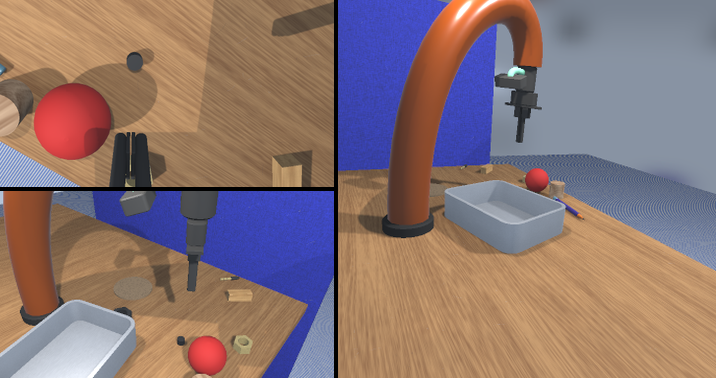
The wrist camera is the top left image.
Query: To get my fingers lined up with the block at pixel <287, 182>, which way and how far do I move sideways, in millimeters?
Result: 158mm to the right.
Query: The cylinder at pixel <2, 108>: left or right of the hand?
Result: Left.
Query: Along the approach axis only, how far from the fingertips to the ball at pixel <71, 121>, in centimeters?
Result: Roughly 7.2cm.
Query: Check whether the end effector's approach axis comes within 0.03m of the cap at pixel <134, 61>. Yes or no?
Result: Yes.
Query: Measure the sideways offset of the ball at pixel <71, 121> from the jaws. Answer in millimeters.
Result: 45mm to the left.
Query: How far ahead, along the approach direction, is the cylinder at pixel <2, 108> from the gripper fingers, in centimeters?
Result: Roughly 9.3cm.
